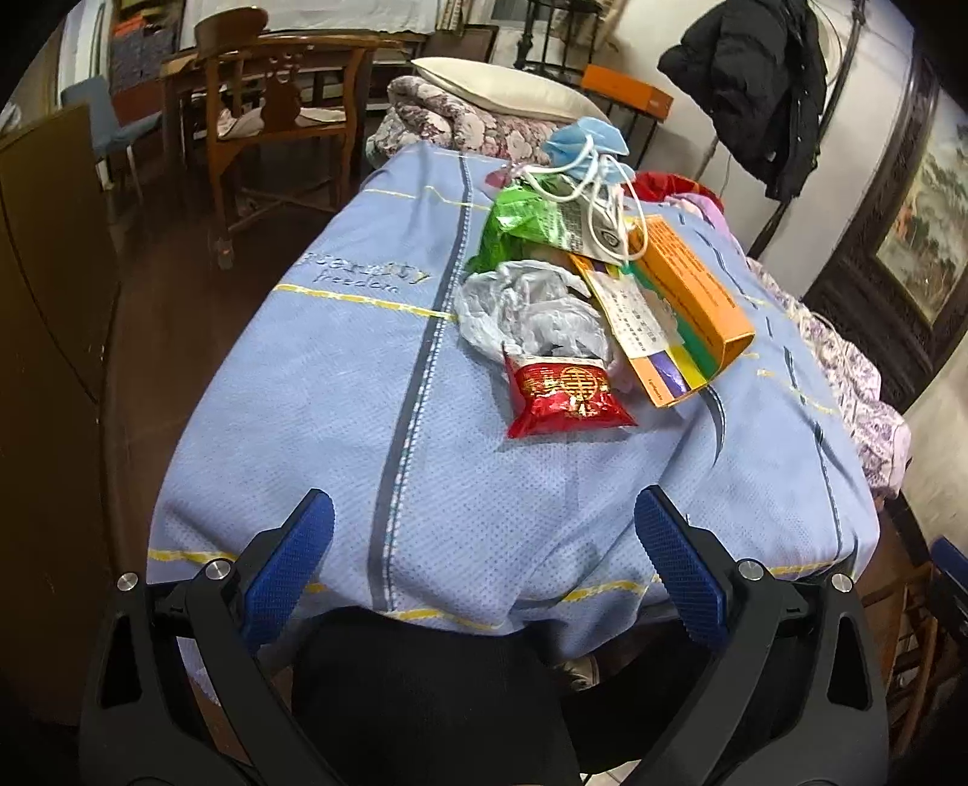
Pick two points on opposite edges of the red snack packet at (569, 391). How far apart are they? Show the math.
True span ≈ 3.2 cm
Opposite edges: (569, 358), (571, 430)
Span in pixels = sqrt((571 - 569)^2 + (430 - 358)^2) = 72 px
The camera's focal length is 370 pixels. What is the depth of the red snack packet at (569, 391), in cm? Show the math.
Distance from the camera = focal length * true span / span in pixels = 370 * 3.2 / 72 = 16.4 cm
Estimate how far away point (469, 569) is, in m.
0.12
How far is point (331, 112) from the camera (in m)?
0.80
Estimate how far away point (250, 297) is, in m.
0.87
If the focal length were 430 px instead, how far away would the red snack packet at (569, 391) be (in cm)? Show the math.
Distance from the camera = focal length * true span / span in pixels = 430 * 3.2 / 72 = 19.1 cm
